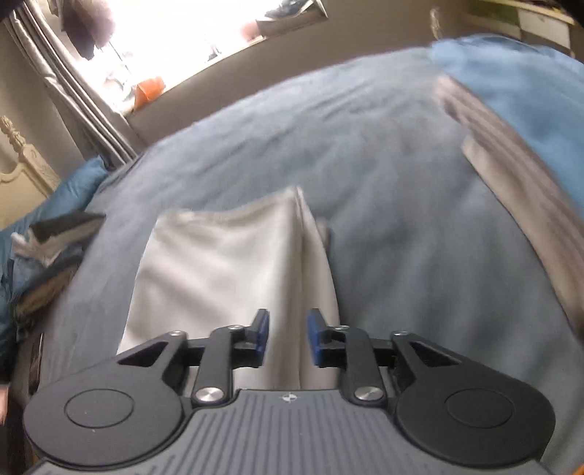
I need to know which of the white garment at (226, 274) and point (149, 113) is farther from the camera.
point (149, 113)
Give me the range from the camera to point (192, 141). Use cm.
69.3 cm
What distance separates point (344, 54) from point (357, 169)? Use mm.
1212 mm
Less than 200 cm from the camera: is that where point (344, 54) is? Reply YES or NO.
YES
